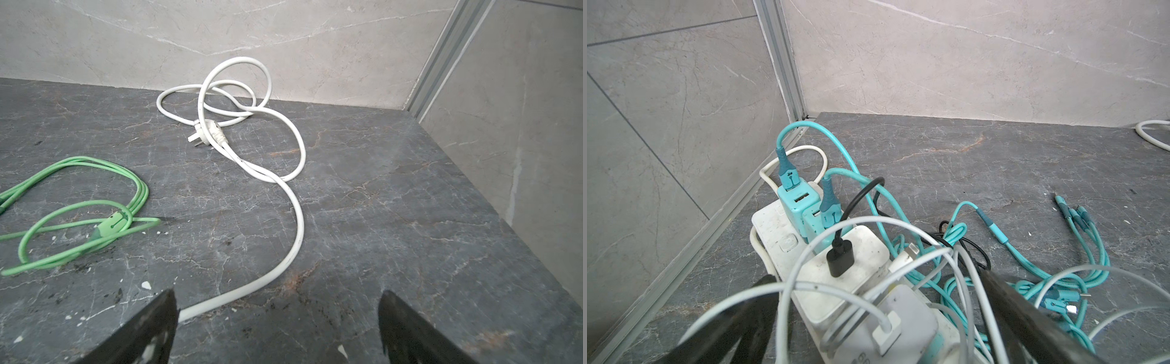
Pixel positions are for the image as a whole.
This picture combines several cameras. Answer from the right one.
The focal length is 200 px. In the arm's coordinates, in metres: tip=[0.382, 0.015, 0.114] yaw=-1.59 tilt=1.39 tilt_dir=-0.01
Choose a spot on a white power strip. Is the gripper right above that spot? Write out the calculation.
White power strip: pixel (772, 225)
Where the gripper would land: (878, 306)
Offset right in the picture ≈ -0.111 m
Offset up in the picture ≈ 0.094 m
Picture right, in the arm's axes = (cos(yaw), sin(yaw)) = (cos(-1.59), sin(-1.59)) = (-0.019, -1.000)
Picture up, in the arm's axes = (-sin(yaw), cos(yaw)) = (1.000, -0.019)
Move = offset right · picture right + offset up · picture up = -0.111 · (-0.019, -1.000) + 0.094 · (1.000, -0.019) = (0.096, 0.109) m
Goal = tip + move = (0.382, 0.015) + (0.096, 0.109) = (0.478, 0.124) m
Distance to move = √(0.096² + 0.109²) = 0.145 m
Lined up (within 0.02 m)? 0.145 ≥ 0.02, so no
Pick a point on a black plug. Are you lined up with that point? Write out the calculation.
Black plug: pixel (839, 258)
Where the gripper would land: (878, 306)
Offset right in the picture ≈ -0.019 m
Offset up in the picture ≈ 0.015 m
Picture right, in the arm's axes = (cos(yaw), sin(yaw)) = (cos(-1.59), sin(-1.59)) = (-0.019, -1.000)
Picture up, in the arm's axes = (-sin(yaw), cos(yaw)) = (1.000, -0.019)
Move = offset right · picture right + offset up · picture up = -0.019 · (-0.019, -1.000) + 0.015 · (1.000, -0.019) = (0.015, 0.019) m
Goal = tip + move = (0.382, 0.015) + (0.015, 0.019) = (0.397, 0.034) m
Distance to move = √(0.015² + 0.019²) = 0.024 m
Lined up (within 0.02 m)? 0.024 ≥ 0.02, so no
